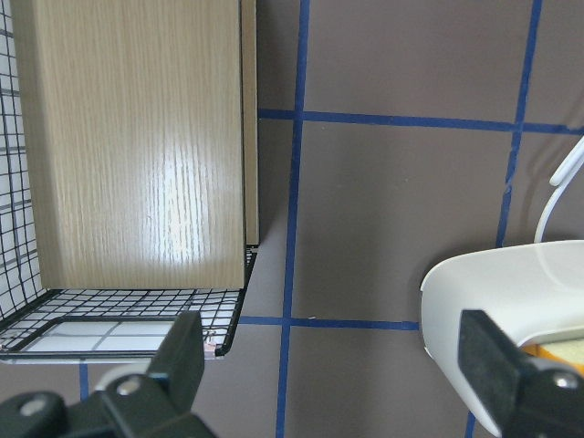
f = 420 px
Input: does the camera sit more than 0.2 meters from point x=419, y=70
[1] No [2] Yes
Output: [2]
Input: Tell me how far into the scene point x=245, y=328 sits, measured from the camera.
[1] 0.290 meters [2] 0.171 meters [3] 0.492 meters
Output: [3]
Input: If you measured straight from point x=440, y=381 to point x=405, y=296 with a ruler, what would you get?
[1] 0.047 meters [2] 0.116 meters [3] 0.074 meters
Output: [2]
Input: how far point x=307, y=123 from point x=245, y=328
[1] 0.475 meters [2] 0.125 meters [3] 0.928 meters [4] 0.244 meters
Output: [4]
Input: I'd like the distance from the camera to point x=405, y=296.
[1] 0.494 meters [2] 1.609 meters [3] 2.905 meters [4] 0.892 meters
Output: [1]
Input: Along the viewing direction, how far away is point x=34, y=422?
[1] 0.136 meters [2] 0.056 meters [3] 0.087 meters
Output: [3]
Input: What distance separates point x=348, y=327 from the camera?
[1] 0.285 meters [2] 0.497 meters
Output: [2]
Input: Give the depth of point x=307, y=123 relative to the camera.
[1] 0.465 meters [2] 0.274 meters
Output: [1]
